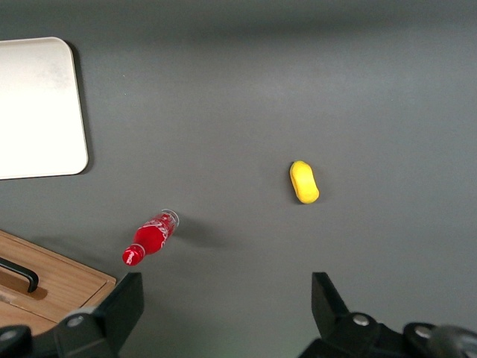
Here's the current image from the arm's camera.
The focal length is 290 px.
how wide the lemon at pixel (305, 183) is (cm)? 4.4 cm or so.
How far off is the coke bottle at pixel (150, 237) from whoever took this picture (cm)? The coke bottle at pixel (150, 237) sits about 48.3 cm away.
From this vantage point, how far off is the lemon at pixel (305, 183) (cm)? It's roughly 54.1 cm from the lens.
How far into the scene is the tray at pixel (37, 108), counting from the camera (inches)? Looks like 22.5 in.
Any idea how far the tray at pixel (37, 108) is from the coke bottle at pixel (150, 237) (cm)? Around 36.4 cm, point to point.
